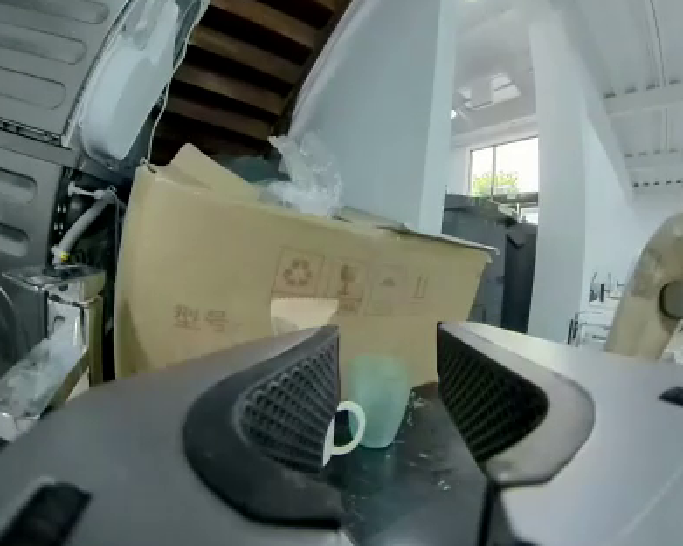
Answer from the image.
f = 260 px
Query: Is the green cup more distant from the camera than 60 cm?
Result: No.
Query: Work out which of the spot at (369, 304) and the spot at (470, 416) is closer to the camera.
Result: Pretty sure it's the spot at (470, 416).
